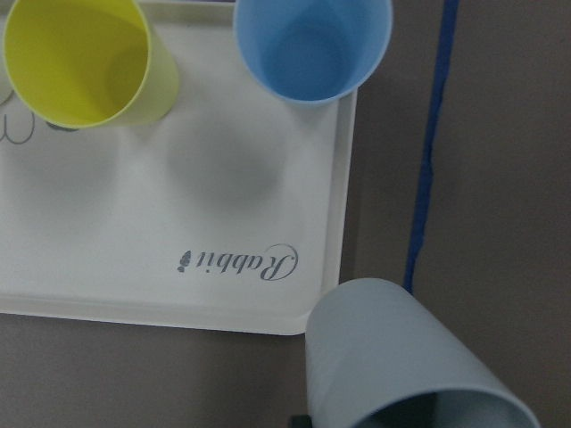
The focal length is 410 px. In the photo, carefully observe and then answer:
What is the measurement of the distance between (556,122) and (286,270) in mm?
212

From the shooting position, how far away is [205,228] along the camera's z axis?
0.298 metres

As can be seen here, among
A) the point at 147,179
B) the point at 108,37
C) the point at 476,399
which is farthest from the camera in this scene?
the point at 147,179

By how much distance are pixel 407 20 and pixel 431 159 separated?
0.310 ft

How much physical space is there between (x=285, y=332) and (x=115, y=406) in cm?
14.9

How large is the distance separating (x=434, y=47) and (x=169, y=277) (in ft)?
0.806

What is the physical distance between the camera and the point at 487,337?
0.303 meters

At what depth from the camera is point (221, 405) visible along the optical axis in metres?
0.317

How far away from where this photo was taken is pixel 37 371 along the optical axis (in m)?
0.320

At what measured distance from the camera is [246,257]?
0.300 metres

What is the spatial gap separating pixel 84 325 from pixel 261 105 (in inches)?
8.33

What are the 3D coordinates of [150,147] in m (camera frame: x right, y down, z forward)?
(-0.096, -0.049, 0.293)

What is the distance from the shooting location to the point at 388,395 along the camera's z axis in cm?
12.2

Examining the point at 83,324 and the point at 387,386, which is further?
the point at 83,324

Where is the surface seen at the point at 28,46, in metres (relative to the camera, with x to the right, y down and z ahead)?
(-0.134, -0.088, 0.215)

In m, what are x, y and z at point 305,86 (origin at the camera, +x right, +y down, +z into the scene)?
(0.013, -0.088, 0.281)

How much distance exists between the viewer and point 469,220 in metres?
0.293

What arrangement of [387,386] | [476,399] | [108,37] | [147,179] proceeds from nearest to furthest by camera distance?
[387,386] < [476,399] < [108,37] < [147,179]

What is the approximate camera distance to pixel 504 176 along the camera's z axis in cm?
28.9

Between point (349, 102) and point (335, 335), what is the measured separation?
0.170 metres

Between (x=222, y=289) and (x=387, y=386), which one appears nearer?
(x=387, y=386)

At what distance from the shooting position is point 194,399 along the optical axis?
1.042ft

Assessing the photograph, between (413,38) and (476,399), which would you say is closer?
(476,399)
